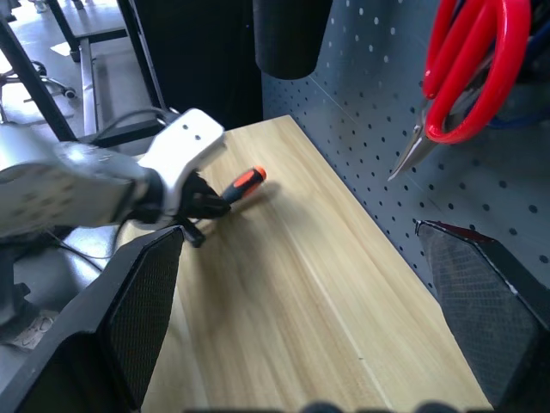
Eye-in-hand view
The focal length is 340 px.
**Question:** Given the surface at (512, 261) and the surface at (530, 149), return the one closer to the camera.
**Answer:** the surface at (512, 261)

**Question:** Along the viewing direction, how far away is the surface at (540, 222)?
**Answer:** ~0.208 meters

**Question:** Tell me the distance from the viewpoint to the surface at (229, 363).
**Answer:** ~0.305 meters

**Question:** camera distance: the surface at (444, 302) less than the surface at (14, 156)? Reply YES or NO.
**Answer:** YES

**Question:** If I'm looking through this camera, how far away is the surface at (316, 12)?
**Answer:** ~0.272 meters

